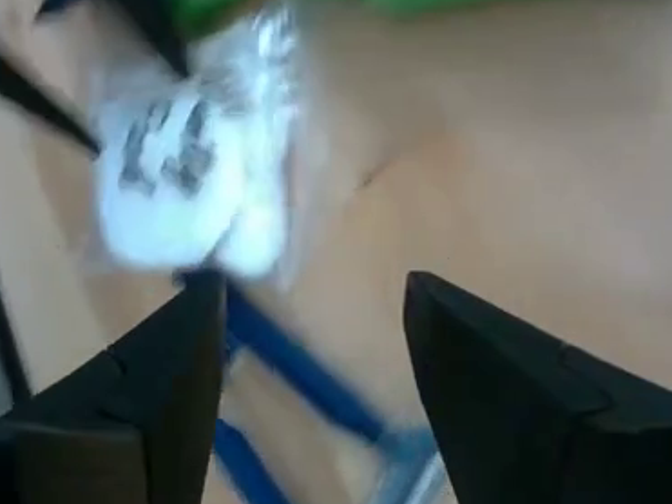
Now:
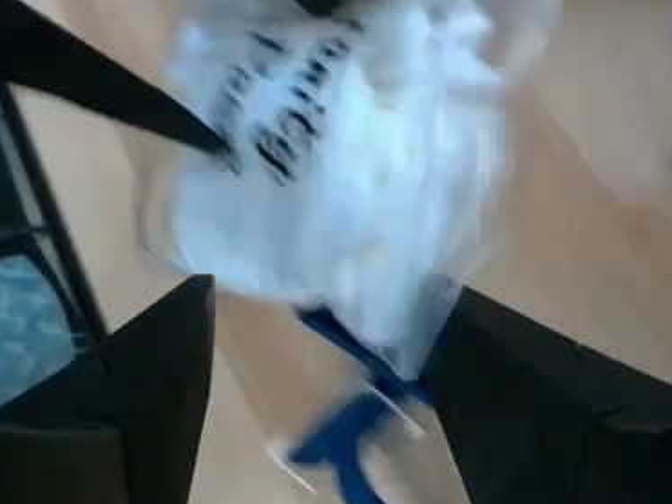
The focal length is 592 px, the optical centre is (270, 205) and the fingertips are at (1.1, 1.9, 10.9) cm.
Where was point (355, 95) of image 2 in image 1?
[220, 126]
